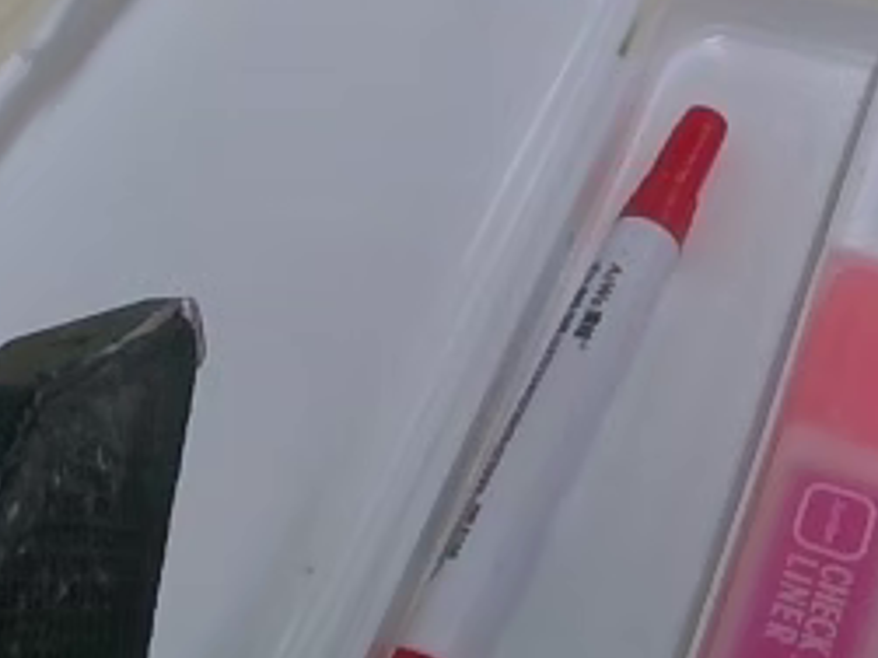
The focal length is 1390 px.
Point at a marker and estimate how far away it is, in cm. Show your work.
Pixel: (456, 628)
Opposite edges: (521, 395), (596, 431)
Apparent span = sqrt((596 - 521)**2 + (431 - 395)**2) = 83 px
Physical span ~ 1.4 cm
Depth = focal length * physical span / apparent span = 1390 * 1.4 / 83 = 23.4 cm
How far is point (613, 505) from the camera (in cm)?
23.4
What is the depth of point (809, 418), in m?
0.23
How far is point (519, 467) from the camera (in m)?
0.23
